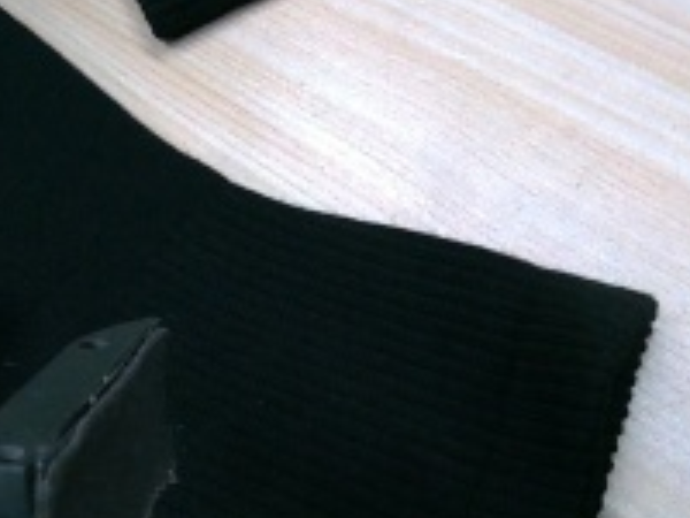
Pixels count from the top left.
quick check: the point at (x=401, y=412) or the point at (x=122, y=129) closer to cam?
point at (x=401, y=412)
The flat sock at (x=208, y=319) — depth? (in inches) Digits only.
6.1
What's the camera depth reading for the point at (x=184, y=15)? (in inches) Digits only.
8.1
